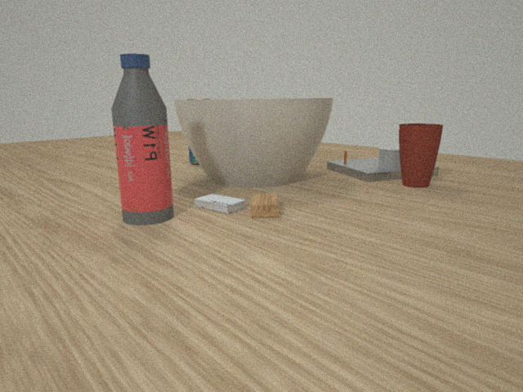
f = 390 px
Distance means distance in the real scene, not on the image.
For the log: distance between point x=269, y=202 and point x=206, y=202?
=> 3.3 inches
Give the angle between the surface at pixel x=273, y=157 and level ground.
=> 64 deg
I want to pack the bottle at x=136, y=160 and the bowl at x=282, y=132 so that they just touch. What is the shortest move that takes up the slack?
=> 3.9 inches
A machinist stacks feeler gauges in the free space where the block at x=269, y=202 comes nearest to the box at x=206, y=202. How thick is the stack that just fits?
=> 0.3 inches
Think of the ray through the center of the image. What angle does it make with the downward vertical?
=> 76 deg
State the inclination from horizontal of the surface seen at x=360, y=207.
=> 0 deg
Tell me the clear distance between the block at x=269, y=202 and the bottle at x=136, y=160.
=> 3.6 inches
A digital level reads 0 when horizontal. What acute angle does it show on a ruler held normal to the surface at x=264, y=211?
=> 0 deg
